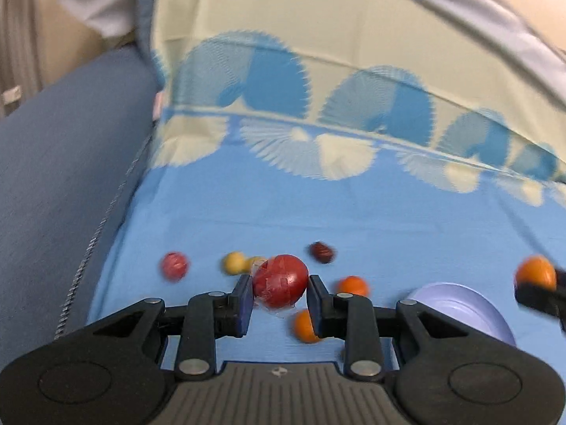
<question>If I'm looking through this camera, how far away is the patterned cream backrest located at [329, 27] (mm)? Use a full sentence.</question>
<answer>The patterned cream backrest located at [329, 27] is at a depth of 467 millimetres.</answer>
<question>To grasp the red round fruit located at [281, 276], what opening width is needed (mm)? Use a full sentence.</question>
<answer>Width-wise, the red round fruit located at [281, 276] comes in at 31 millimetres.</answer>
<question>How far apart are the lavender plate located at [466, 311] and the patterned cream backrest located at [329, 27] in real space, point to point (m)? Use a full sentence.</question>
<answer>Measured in 3D, the distance from the lavender plate located at [466, 311] to the patterned cream backrest located at [329, 27] is 0.530 metres.</answer>
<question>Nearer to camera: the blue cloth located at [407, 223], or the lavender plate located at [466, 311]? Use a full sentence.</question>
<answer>Of the blue cloth located at [407, 223] and the lavender plate located at [466, 311], the lower depth value goes to the lavender plate.</answer>
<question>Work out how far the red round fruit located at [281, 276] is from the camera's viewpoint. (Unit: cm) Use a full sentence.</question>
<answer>Along the camera's viewing axis, the red round fruit located at [281, 276] is 14.8 centimetres out.</answer>
